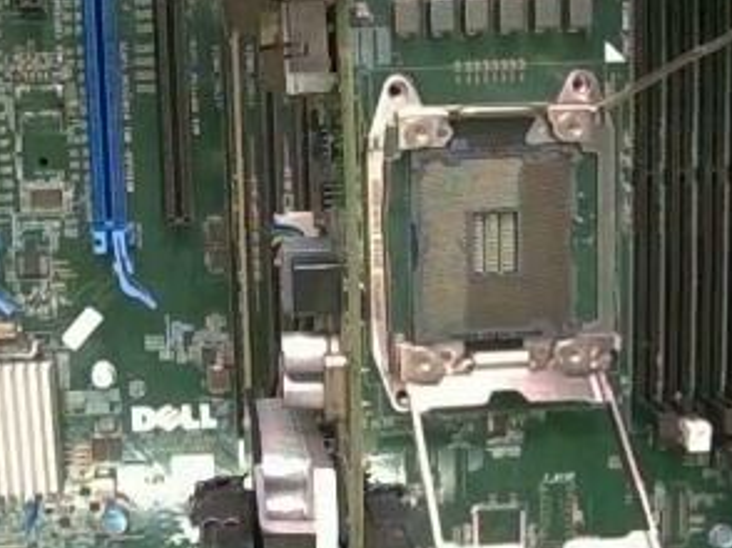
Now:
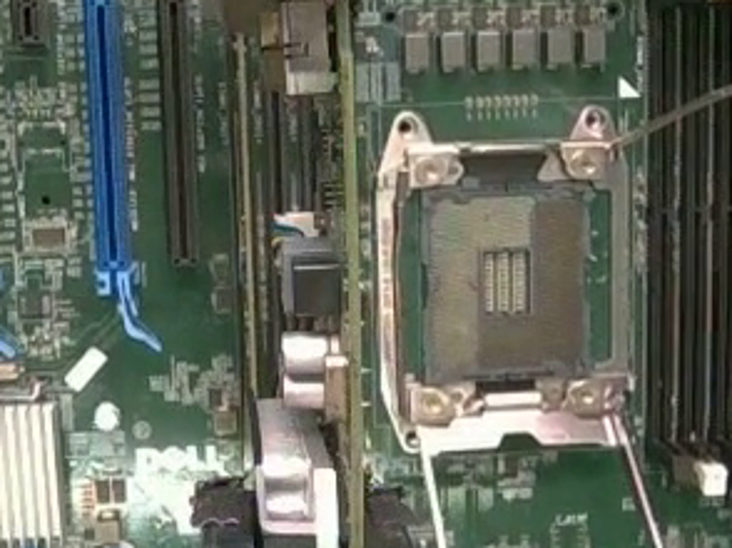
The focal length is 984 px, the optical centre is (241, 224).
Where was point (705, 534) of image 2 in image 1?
[691, 492]
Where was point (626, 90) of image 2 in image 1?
[612, 55]
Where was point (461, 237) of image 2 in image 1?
[450, 199]
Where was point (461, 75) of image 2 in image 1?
[450, 40]
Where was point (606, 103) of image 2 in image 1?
[592, 67]
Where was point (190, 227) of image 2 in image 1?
[184, 188]
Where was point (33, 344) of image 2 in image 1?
[31, 304]
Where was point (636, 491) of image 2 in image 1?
[622, 450]
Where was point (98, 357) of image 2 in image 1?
[94, 316]
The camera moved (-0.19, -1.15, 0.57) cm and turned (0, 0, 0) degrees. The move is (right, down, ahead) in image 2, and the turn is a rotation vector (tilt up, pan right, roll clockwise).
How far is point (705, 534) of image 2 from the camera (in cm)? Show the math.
Match in image 1: (691, 492)
Lens distortion: small
With the camera's turn undone = (691, 492) rotated by (0, 0, 0) degrees = (691, 492)
Disparity in y = 492 - 534 = -42 px
Pixels from centre = 492 - 224 = 268 px
Depth = (focal length * move down - pixels from centre * move ahead) / disparity = (984 * (-1.15) - 268 * 0.57) / (-42) = (-1131.6 - 152.76) / (-42) = -1284.36 / (-42) = 30.6 cm
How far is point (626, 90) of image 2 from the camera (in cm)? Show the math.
Match in image 1: (612, 55)
Lens distortion: small
With the camera's turn undone = (612, 55) rotated by (0, 0, 0) degrees = (612, 55)
Disparity in y = 55 - 90 = -35 px
Pixels from centre = 55 - 224 = -169 px
Depth = (focal length * move down - pixels from centre * move ahead) / disparity = (984 * (-1.15) - (-169) * 0.57) / (-35) = (-1131.6 - (-96.33)) / (-35) = -1035.27 / (-35) = 29.6 cm
